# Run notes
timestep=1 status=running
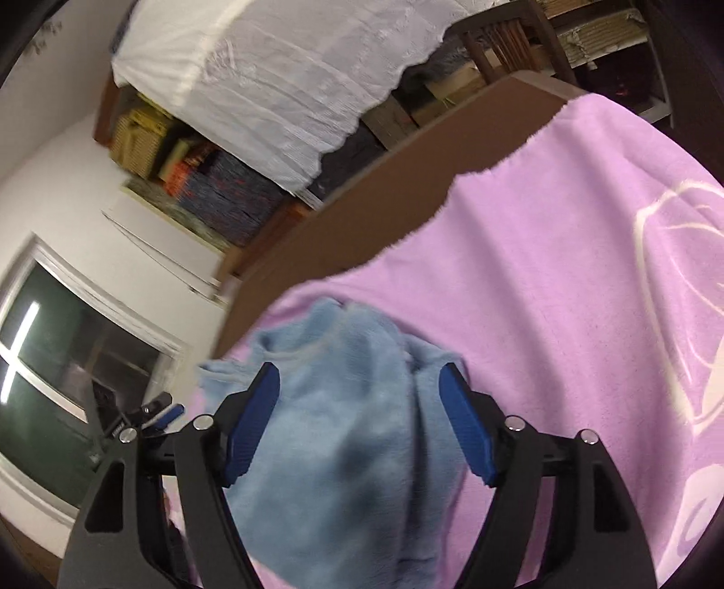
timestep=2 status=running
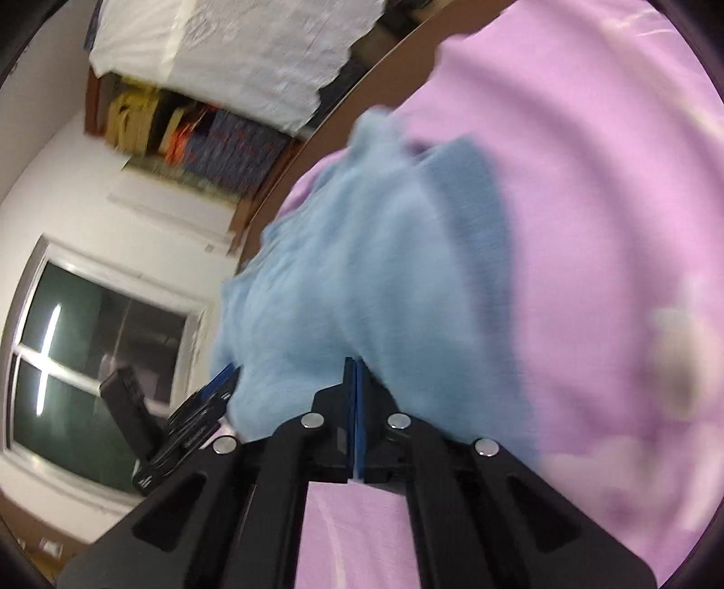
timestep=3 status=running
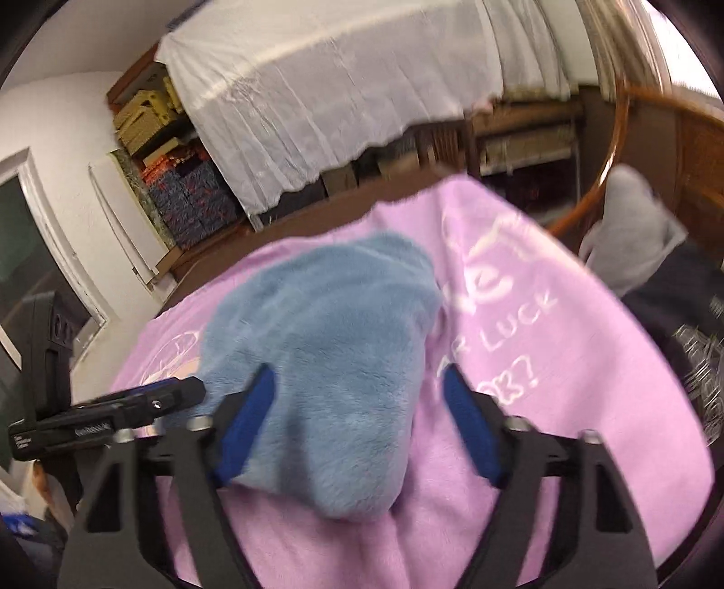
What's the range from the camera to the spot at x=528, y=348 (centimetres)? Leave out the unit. 19.9
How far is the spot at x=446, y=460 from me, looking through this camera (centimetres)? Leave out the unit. 15.8
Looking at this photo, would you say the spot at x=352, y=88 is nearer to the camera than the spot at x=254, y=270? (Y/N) N
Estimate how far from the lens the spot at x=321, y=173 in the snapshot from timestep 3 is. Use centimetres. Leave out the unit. 128.2
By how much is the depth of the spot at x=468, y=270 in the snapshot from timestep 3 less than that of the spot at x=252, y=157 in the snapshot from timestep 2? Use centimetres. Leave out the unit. 94.6
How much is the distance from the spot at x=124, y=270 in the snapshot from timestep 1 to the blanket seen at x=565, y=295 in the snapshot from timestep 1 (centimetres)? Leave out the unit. 161.7
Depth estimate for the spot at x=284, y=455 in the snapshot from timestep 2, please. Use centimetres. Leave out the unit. 6.3
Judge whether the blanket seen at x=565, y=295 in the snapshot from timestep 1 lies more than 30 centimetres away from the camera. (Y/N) N
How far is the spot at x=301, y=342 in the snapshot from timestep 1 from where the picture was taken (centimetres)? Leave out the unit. 28.1
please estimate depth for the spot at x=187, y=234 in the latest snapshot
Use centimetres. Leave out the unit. 149.9
